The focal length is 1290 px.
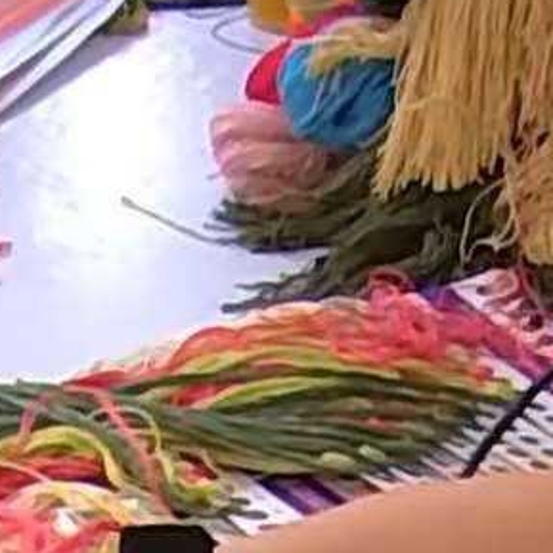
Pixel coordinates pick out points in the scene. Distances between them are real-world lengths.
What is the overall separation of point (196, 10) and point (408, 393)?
691 millimetres

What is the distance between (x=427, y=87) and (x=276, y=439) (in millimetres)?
294

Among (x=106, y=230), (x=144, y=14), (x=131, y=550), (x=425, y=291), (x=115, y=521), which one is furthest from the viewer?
(x=144, y=14)

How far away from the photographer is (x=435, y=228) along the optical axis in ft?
2.57

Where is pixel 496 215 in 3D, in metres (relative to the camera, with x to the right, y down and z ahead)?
(0.131, -0.037, 0.766)

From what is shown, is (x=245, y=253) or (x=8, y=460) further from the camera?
(x=245, y=253)

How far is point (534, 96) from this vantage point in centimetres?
75.4

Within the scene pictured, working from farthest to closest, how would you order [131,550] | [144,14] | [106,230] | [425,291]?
1. [144,14]
2. [106,230]
3. [425,291]
4. [131,550]

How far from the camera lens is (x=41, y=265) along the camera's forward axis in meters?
0.79

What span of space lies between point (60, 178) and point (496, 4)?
0.32 m

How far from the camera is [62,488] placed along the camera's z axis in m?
0.53

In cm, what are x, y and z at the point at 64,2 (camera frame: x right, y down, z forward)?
(-18.9, -24.5, 118.6)

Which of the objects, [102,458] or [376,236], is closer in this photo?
[102,458]

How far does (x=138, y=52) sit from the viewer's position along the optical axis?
1097mm

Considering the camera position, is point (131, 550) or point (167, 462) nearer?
point (131, 550)

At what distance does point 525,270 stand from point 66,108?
1.353 feet

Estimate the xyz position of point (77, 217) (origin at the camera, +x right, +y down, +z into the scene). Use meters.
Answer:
(-0.125, -0.038, 0.837)

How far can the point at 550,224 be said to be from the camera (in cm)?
74.7

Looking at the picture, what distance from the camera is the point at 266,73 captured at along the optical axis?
3.028 ft

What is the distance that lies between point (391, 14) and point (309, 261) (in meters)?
0.17

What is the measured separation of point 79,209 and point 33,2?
396 mm

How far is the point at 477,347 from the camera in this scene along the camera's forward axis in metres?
0.67

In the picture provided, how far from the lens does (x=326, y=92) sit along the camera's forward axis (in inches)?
33.02
